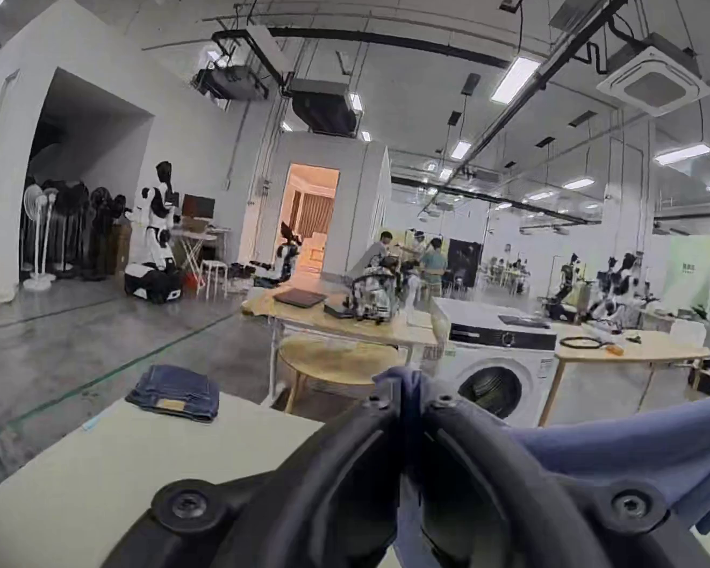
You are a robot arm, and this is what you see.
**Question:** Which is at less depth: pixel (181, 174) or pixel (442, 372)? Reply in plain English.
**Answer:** Pixel (442, 372) is closest.

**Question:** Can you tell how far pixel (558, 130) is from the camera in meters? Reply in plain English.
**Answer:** Looks like 6.77 meters.

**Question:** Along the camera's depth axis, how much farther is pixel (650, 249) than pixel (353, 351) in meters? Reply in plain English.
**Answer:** Looks like 2.67 meters.

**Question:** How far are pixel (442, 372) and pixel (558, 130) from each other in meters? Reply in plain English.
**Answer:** About 9.05 meters, straight-line.

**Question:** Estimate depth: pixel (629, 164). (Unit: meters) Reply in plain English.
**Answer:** Roughly 4.50 meters.

